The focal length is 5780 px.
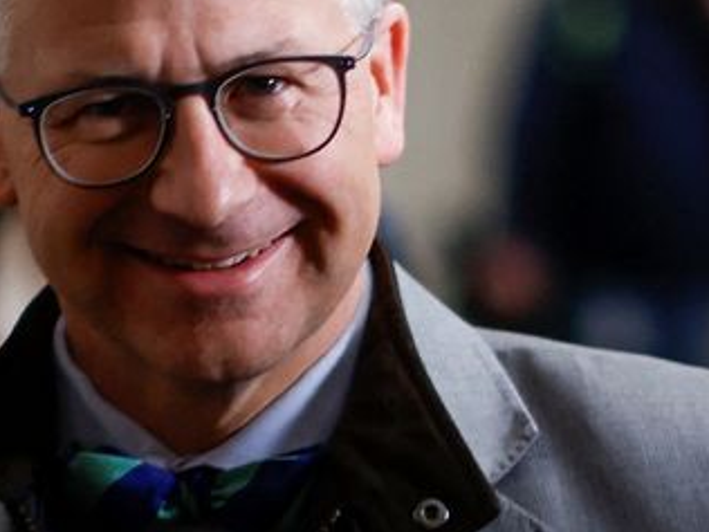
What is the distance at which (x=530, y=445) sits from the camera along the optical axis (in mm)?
4339

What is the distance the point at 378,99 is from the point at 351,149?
19 centimetres

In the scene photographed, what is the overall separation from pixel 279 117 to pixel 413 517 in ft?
1.02

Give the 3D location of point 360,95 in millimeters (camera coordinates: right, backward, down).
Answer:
(4, -4204, -124)

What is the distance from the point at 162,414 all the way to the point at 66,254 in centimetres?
27

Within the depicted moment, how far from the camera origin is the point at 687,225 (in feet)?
56.0

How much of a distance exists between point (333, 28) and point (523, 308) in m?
12.3

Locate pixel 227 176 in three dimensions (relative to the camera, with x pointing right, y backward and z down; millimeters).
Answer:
(-89, -4063, -63)

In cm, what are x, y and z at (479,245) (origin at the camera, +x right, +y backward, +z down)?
(42, -1945, -7)

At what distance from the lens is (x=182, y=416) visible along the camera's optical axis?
4.42 m

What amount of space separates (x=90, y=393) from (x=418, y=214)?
2320 cm

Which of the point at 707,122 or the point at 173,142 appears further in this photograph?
the point at 707,122

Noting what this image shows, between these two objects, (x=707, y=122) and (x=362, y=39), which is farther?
(x=707, y=122)

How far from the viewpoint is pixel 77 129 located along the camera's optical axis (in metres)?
4.14

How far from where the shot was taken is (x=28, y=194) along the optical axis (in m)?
4.27

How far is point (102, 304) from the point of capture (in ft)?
13.9

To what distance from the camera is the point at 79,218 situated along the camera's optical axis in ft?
13.7

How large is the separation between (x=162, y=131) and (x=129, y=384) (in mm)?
469

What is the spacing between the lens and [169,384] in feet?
14.4

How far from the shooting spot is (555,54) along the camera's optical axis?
56.5 ft
